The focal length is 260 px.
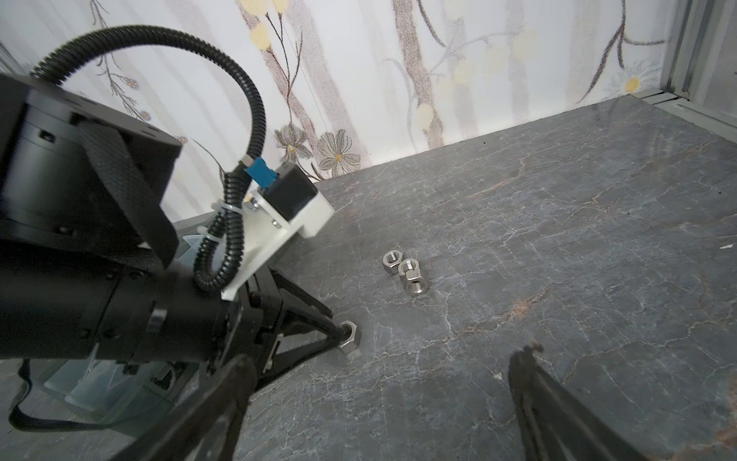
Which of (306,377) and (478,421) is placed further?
(306,377)

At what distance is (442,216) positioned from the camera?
35.8cm

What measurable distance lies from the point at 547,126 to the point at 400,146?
0.847 ft

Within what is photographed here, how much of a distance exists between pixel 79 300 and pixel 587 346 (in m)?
0.306

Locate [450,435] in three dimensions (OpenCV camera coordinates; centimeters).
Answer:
(5.2, 13.5, 17.7)

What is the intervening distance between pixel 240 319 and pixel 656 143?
473mm

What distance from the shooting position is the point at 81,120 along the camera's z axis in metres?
0.114

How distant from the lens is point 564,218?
0.918 feet

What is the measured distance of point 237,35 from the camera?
19.10 inches

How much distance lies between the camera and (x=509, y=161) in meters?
0.398

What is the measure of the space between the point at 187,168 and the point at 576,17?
2.770 ft

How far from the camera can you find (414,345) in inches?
9.20

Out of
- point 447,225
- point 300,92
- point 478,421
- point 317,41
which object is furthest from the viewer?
point 300,92

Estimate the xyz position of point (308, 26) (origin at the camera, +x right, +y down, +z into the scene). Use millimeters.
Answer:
(-117, -324, 457)

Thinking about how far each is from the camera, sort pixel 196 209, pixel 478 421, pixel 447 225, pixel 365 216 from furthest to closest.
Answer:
pixel 196 209 → pixel 365 216 → pixel 447 225 → pixel 478 421

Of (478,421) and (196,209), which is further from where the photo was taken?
(196,209)

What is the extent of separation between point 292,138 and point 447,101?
33.3cm

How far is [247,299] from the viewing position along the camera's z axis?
167 mm

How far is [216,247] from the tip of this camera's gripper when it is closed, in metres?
0.118

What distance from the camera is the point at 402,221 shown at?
38.2 cm

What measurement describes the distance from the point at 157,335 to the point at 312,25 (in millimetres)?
493

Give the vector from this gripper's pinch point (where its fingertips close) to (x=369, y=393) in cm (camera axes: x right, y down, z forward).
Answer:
(-0.5, 8.1, 12.0)

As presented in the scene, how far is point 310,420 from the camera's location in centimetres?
21.6

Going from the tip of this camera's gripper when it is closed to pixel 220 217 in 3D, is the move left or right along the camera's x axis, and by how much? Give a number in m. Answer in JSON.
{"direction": "left", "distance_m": 0.087}

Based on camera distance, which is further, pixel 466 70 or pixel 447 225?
pixel 466 70

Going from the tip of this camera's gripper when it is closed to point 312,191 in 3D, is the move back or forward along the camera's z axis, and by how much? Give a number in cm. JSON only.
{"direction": "forward", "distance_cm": 7.1}

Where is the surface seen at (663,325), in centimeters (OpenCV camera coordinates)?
(20.2, 6.7, 18.1)
